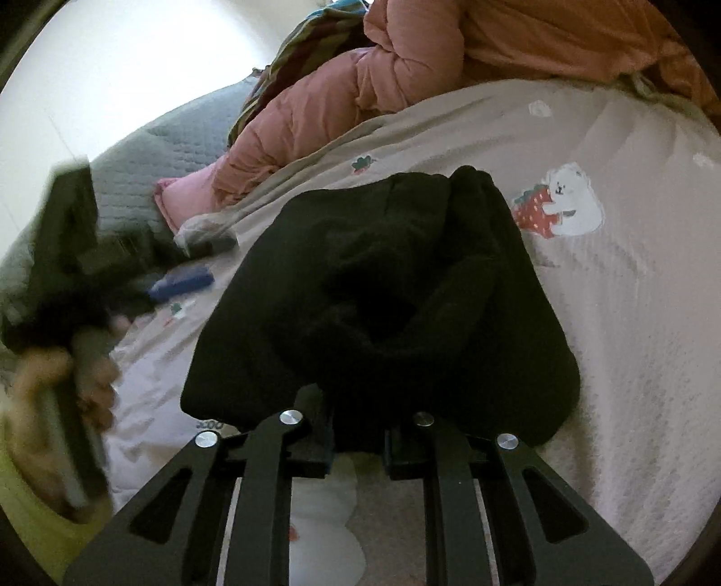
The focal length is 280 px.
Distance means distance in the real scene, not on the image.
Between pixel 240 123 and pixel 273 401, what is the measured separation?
720 mm

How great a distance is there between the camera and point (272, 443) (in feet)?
0.216

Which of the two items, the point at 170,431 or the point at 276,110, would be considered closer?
the point at 170,431

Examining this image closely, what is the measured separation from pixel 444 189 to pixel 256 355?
14.3 centimetres

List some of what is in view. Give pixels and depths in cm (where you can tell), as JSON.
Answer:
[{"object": "grey quilted cover", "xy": [148, 153], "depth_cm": 73.9}, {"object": "bed sheet", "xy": [631, 293]}, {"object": "black garment", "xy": [383, 289]}]

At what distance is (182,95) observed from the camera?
1029 millimetres

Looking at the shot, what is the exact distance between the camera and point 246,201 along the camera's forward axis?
0.581 meters

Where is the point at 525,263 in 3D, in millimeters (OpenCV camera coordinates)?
(93, -19, 133)

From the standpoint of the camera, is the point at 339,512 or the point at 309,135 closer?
the point at 339,512

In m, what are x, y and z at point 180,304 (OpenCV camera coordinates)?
(-0.352, 0.016, 0.465)

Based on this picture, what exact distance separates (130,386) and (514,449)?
565 mm

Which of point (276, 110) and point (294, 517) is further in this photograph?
point (276, 110)

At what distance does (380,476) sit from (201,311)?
0.376 metres

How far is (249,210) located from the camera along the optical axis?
574 millimetres

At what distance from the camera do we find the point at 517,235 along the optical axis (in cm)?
14.5

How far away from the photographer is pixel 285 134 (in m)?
0.487

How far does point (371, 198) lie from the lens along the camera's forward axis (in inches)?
7.62

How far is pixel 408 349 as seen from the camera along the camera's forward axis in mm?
87
